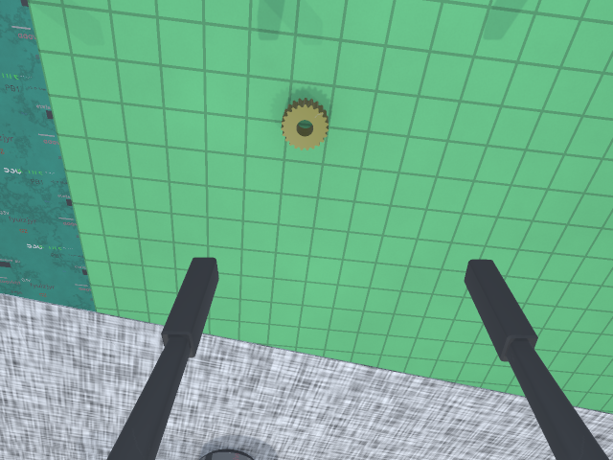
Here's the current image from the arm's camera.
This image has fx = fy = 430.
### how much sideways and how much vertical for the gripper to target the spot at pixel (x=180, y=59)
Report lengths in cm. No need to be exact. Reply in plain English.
The in-plane displacement between the gripper axis and the spot at pixel (x=180, y=59) amounts to 7 cm left and 4 cm up.

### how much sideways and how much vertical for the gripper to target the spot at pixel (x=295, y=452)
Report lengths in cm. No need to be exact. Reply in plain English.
The in-plane displacement between the gripper axis and the spot at pixel (x=295, y=452) amounts to 2 cm left and 27 cm down.

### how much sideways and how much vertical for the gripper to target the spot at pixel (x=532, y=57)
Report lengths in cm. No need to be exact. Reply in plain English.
The in-plane displacement between the gripper axis and the spot at pixel (x=532, y=57) amounts to 8 cm right and 4 cm up.

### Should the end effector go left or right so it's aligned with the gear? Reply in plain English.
Aligning the TCP with the gear requires a shift to the left.

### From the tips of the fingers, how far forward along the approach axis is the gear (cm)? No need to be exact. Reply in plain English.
The remaining forward travel before the fingers are even with the gear is 9 cm.

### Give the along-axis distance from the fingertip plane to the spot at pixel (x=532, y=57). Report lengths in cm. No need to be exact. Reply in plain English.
The spot at pixel (x=532, y=57) lies ahead of the gripper tips, along the gripper axis, by 9 cm.

